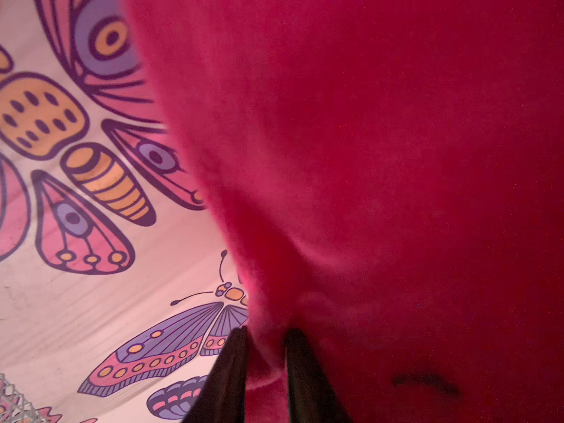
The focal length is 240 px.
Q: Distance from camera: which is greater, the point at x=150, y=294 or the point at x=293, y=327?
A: The point at x=150, y=294
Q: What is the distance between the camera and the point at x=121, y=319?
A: 6.9in
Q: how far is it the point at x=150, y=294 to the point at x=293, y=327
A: 5.1in
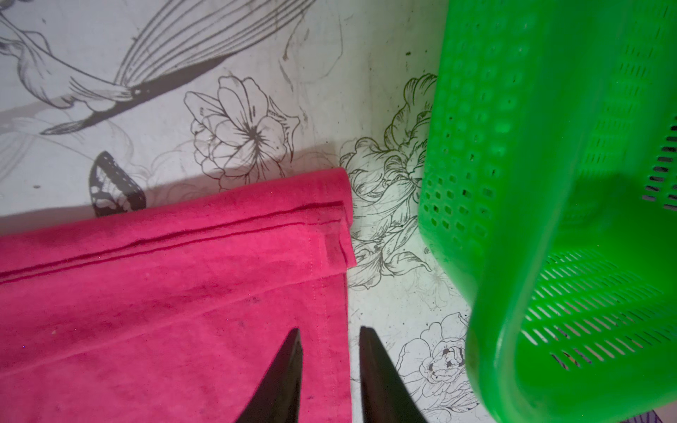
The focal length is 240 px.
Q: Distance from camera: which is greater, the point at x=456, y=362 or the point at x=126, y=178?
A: The point at x=456, y=362
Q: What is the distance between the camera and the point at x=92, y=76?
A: 4.1in
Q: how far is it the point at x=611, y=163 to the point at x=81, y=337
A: 15.0in
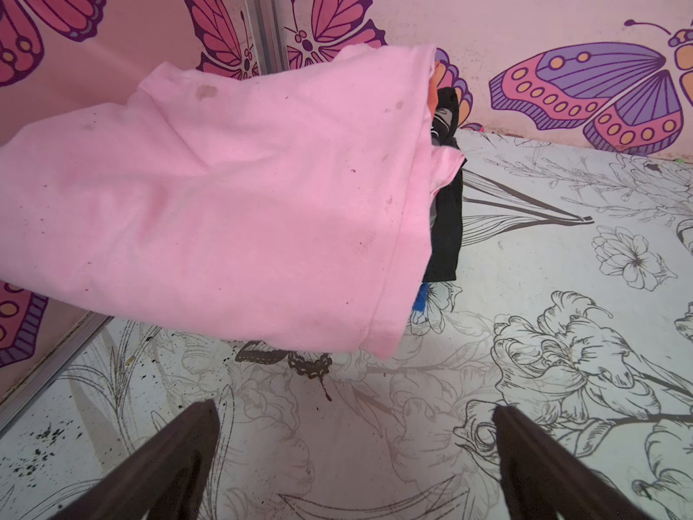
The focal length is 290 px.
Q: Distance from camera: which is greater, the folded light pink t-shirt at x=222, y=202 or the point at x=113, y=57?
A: The point at x=113, y=57
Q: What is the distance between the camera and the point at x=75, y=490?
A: 5.9in
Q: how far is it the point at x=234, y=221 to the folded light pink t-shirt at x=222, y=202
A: 0.7in
